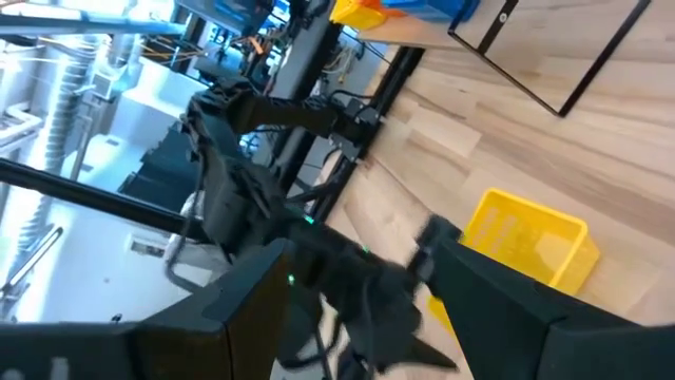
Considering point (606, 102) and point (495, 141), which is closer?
point (606, 102)

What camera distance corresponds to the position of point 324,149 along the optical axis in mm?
1034

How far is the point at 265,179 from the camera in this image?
30.8cm

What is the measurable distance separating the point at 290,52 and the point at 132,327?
137.6cm

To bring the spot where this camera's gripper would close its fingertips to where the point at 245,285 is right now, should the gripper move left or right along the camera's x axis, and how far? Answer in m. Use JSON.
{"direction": "left", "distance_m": 0.029}

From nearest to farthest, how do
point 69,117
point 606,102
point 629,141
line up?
point 629,141 → point 606,102 → point 69,117

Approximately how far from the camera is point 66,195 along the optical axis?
698 mm

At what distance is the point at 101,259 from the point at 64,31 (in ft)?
8.74

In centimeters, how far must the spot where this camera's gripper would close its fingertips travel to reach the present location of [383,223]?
52.3

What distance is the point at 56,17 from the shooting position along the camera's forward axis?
3.23m

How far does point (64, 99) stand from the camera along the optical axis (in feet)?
12.45

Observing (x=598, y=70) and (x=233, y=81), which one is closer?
(x=598, y=70)

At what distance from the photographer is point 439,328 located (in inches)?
16.99

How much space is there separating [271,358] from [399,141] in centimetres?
62.7

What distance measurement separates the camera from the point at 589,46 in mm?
391

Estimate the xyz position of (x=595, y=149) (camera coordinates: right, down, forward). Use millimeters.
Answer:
(265, -43, 344)

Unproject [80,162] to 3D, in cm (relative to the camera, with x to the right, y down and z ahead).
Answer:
(-312.1, -37.1, 417.6)

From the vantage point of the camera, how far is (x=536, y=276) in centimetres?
35.1

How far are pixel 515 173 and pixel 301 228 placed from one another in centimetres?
28.2

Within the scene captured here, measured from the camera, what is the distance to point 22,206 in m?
3.97

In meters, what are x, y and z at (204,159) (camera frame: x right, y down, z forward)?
(-0.145, -0.036, 0.380)

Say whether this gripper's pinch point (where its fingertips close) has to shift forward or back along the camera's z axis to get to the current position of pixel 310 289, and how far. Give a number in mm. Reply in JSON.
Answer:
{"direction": "forward", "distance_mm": 153}

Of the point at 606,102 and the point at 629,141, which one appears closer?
the point at 629,141

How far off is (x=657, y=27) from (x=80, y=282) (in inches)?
213.15

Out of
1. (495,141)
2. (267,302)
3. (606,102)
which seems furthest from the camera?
(495,141)

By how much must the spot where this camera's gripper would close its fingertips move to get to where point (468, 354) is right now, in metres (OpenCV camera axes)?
(0.024, 0.023, -0.023)

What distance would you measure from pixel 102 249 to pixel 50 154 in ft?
4.24
